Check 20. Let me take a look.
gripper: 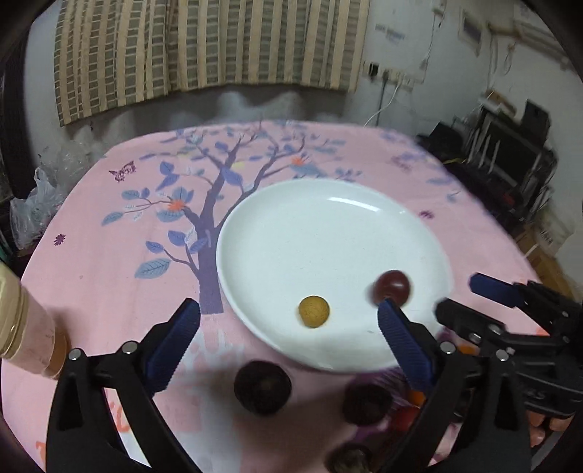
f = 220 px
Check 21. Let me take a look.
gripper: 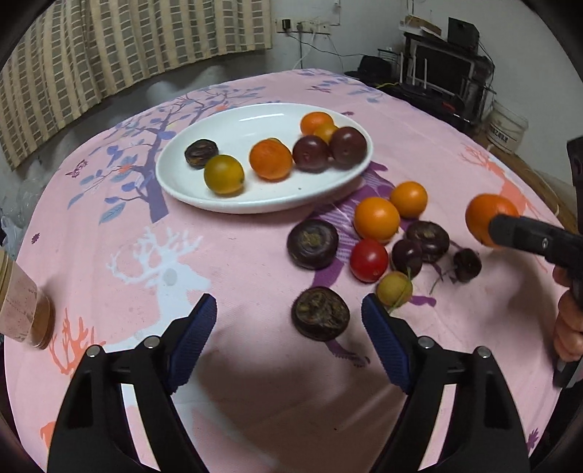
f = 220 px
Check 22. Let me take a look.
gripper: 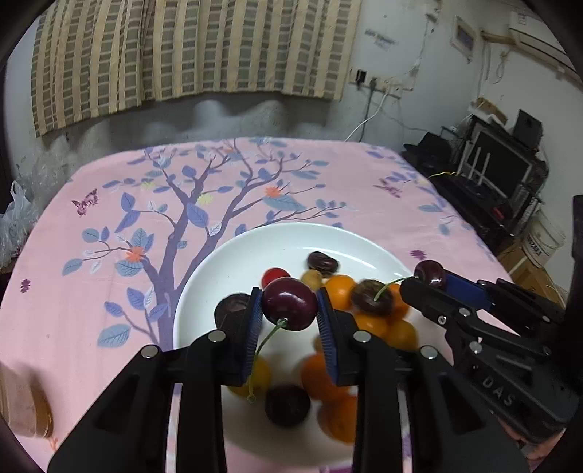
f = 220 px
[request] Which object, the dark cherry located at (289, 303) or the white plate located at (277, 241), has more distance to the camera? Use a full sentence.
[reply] Between the dark cherry located at (289, 303) and the white plate located at (277, 241), the more distant from the lens is the white plate.
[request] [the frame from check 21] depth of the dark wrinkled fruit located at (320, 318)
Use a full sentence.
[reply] The depth of the dark wrinkled fruit located at (320, 318) is 5.0 inches.
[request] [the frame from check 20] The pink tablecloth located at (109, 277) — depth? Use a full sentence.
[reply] The distance from the camera to the pink tablecloth located at (109, 277) is 7.6 inches.
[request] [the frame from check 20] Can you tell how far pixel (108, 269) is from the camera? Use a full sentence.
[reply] Pixel (108, 269) lies at roughly 7.9 inches from the camera.
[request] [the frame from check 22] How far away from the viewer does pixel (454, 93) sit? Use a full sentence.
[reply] The distance from the camera to pixel (454, 93) comes out to 34.2 inches.
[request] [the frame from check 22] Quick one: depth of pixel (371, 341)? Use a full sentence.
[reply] The distance from the camera to pixel (371, 341) is 2.8 inches.
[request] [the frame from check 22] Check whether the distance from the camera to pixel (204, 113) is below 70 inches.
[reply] yep
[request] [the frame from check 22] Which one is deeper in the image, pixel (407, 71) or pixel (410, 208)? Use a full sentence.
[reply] Ranking pixel (410, 208) and pixel (407, 71) by depth, the farther comes out as pixel (407, 71).
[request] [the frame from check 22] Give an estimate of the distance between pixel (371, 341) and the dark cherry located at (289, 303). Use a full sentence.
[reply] Measured point to point, pixel (371, 341) and the dark cherry located at (289, 303) are 1.8 inches apart.
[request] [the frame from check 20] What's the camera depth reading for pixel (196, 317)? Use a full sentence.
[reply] Along the camera's viewing axis, pixel (196, 317) is 4.1 inches out.
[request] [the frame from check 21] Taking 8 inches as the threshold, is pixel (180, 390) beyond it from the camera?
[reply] nope
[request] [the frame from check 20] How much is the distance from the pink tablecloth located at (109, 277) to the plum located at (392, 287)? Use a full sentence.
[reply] As the crow flies, the pink tablecloth located at (109, 277) to the plum located at (392, 287) is 11.7 inches.
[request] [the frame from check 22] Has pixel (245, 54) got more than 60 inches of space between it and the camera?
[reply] nope
